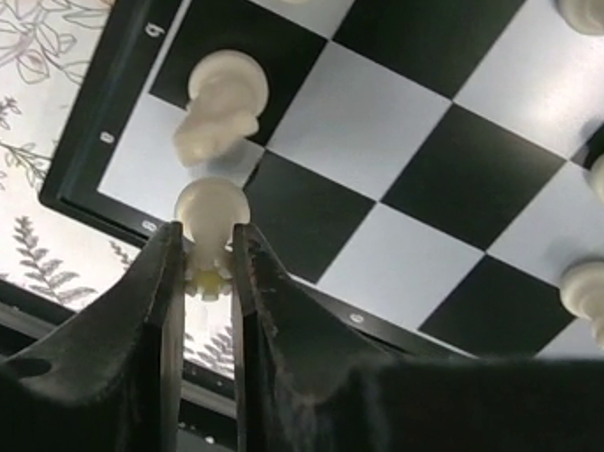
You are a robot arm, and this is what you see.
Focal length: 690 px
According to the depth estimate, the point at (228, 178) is 17.3 centimeters from the camera.
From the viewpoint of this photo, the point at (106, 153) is 17.0 centimeters away.
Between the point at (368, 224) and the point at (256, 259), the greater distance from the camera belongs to the point at (368, 224).
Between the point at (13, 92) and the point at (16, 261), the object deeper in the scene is the point at (16, 261).
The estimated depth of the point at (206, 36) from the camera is 15.1 centimeters.
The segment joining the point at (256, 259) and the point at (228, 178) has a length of 5.5 centimeters.
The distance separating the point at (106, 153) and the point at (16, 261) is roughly 6.7 centimeters.
